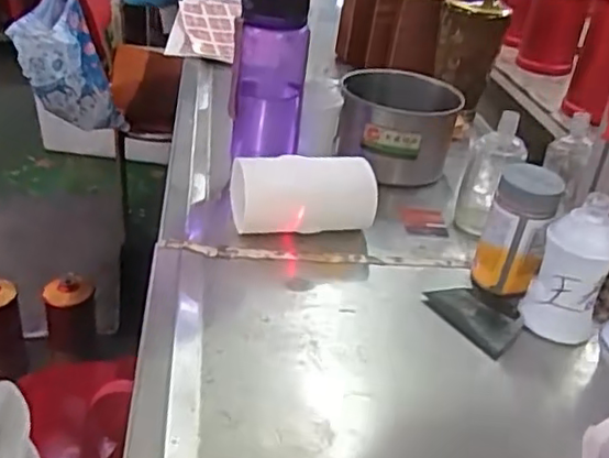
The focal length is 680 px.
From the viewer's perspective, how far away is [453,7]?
911 mm

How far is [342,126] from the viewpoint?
36.91 inches

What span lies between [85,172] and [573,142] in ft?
6.163

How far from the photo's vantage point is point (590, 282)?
1.761 ft

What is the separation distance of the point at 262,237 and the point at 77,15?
0.906m

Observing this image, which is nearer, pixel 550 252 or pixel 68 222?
pixel 550 252

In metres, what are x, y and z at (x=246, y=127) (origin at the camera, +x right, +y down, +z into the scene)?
(-0.062, -0.108, 0.720)

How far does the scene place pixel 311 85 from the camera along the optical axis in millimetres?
718

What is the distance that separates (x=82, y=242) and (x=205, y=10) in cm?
87.9

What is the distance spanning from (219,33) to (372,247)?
0.614 meters

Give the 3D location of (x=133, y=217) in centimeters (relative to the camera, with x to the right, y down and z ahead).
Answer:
(-52.1, -3.5, 204.9)

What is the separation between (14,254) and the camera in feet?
5.710

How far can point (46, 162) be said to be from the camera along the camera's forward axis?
7.523 ft

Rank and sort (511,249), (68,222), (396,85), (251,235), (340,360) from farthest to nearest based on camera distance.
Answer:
(68,222)
(396,85)
(251,235)
(511,249)
(340,360)

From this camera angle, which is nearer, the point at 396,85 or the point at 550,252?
the point at 550,252

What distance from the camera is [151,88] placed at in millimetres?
1575

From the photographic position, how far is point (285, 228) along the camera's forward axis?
0.641m

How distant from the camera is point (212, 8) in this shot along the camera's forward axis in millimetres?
1169

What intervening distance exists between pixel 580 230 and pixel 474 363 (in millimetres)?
132

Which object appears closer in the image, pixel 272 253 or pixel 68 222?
pixel 272 253

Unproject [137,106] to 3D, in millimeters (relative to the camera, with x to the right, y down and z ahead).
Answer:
(-397, -292, 1602)

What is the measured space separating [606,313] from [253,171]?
34.0 cm

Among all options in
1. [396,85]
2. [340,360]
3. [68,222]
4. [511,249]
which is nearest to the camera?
[340,360]
